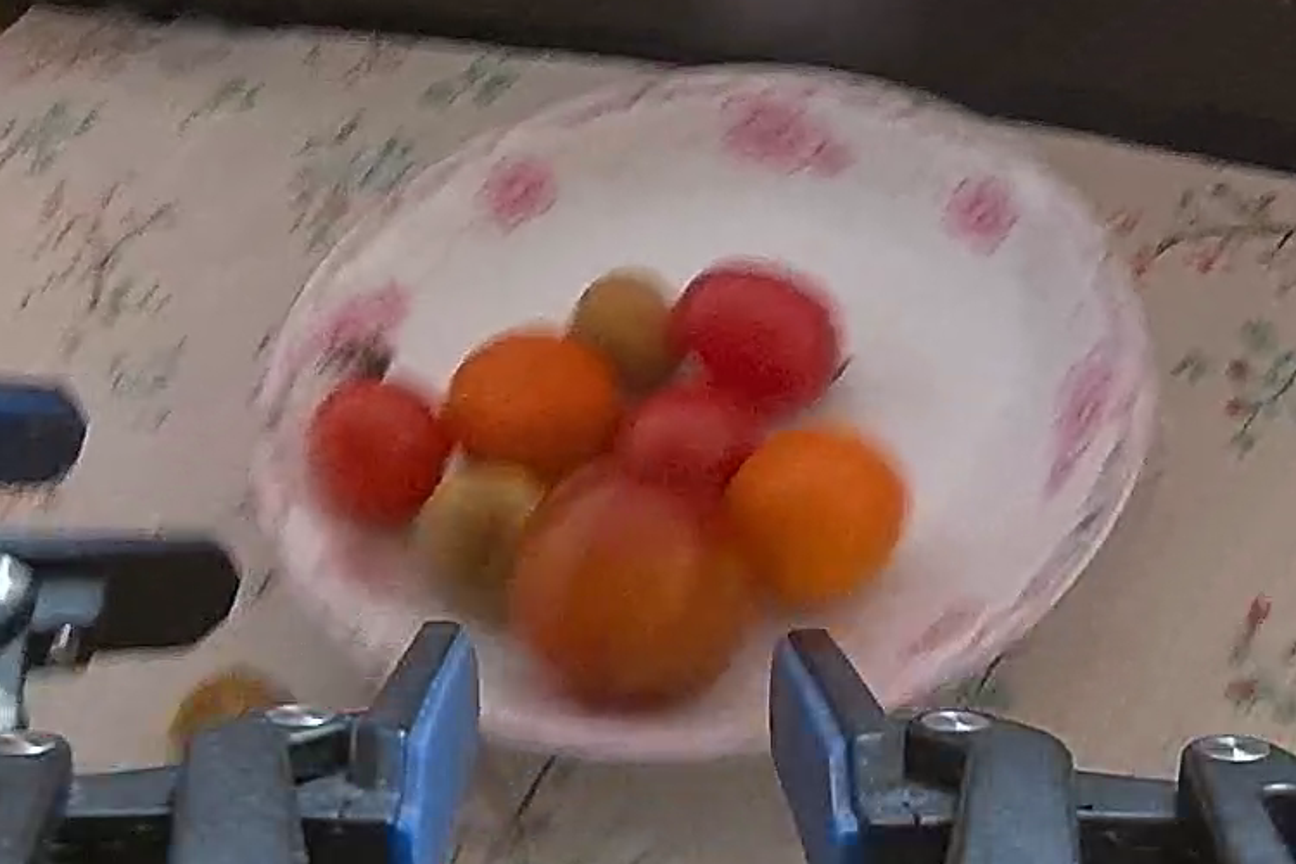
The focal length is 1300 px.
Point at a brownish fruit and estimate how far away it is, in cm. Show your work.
Pixel: (622, 308)
Opposite edges: (592, 283), (675, 366)
Size in pixels = √((675 - 592)² + (366 - 283)²) = 117 px
True size ≈ 2.5 cm
Distance from the camera = focal length × true size / size in pixels = 1300 × 2.5 / 117 = 27.8 cm
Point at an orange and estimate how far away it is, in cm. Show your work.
Pixel: (814, 512)
Opposite edges: (755, 449), (877, 571)
Size in pixels = √((877 - 755)² + (571 - 449)²) = 173 px
True size ≈ 3.1 cm
Distance from the camera = focal length × true size / size in pixels = 1300 × 3.1 / 173 = 23.3 cm
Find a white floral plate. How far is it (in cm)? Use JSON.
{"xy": [987, 308], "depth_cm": 27.4}
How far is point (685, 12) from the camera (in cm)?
36.3
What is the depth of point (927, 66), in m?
0.340
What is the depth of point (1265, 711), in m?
0.213
